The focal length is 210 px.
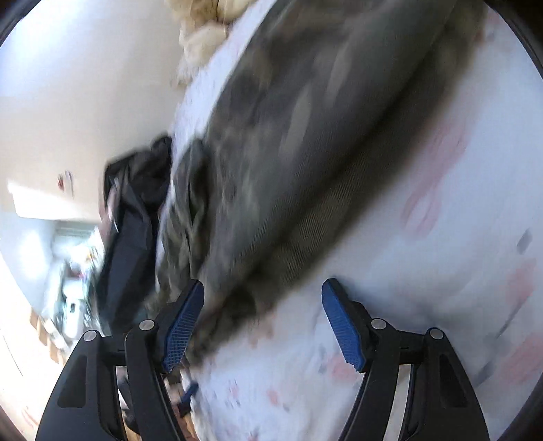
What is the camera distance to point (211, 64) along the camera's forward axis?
1.691ft

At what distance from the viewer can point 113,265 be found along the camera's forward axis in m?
0.561

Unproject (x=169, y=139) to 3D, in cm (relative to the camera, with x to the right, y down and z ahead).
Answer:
(-56.8, -45.9, 103.9)

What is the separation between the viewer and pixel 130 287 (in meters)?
0.532

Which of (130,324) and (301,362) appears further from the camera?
(130,324)

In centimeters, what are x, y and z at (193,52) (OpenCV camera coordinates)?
(-23.5, -51.9, 47.3)

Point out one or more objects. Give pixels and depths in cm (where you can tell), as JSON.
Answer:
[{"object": "dark garment", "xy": [133, 212], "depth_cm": 70.6}, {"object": "pants", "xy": [306, 135]}, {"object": "sheet", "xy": [445, 239], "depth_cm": 6.6}]

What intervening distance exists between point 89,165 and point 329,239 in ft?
5.344

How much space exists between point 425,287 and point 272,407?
0.160 meters

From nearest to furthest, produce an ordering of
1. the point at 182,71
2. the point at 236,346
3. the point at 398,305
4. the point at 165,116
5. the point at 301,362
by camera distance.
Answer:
1. the point at 398,305
2. the point at 301,362
3. the point at 236,346
4. the point at 182,71
5. the point at 165,116

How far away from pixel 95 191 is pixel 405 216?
1.753 meters

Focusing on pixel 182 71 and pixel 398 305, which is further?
pixel 182 71

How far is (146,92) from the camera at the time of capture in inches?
37.32

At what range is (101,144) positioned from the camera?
3.290 ft

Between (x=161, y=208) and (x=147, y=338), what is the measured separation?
31.35 inches

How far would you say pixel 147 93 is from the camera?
37.52 inches

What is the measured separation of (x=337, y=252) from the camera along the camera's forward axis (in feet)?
0.376

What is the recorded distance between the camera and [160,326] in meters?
0.069
